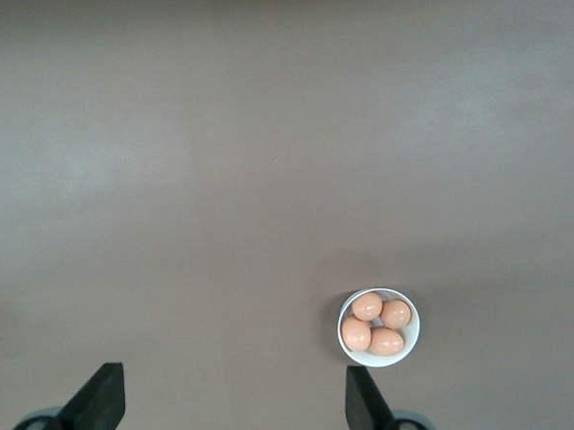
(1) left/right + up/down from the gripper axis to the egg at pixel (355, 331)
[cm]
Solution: Right: 14.7 cm, then down: 12.2 cm.
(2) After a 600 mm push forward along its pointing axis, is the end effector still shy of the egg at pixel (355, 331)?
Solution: No.
